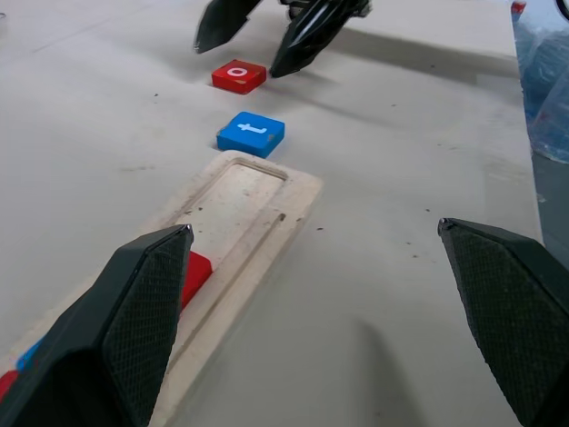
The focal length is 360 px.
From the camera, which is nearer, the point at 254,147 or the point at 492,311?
the point at 492,311

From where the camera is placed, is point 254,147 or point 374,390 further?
point 254,147

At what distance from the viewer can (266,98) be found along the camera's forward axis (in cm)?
25.1

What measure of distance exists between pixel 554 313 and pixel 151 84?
10.50 inches

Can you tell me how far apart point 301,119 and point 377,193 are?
7.9 cm

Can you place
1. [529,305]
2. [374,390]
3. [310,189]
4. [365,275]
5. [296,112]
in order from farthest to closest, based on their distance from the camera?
[296,112] > [310,189] > [365,275] > [374,390] > [529,305]

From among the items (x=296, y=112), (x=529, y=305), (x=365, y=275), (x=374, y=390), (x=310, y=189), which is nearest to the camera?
(x=529, y=305)

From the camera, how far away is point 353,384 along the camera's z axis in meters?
0.117

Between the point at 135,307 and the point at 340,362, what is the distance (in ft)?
0.264

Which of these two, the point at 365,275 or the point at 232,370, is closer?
the point at 232,370

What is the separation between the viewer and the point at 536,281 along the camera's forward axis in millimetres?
65

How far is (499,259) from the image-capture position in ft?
0.245

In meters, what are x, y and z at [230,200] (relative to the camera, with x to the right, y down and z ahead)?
(-0.026, -0.007, 0.177)

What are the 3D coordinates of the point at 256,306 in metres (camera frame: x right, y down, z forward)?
(-0.011, 0.036, 0.137)

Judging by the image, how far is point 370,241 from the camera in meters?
0.162

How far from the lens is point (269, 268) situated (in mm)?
148

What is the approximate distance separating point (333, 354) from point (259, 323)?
0.094ft

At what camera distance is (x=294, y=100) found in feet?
0.821

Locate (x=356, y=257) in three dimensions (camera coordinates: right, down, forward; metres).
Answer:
(0.031, 0.019, 0.155)

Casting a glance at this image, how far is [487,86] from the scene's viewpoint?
27.9 cm

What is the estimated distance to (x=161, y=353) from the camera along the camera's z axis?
3.00 inches

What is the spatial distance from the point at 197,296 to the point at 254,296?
0.86 inches

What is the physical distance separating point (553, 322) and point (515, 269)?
0.012 metres
